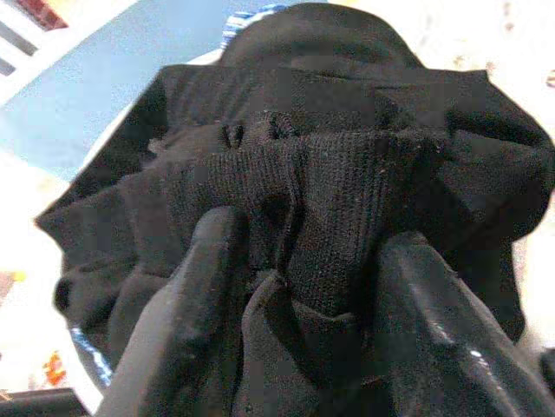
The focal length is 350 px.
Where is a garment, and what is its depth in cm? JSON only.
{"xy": [343, 145], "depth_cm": 7.7}
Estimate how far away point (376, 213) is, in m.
0.080
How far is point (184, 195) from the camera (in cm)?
11.0
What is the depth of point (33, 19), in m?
1.024
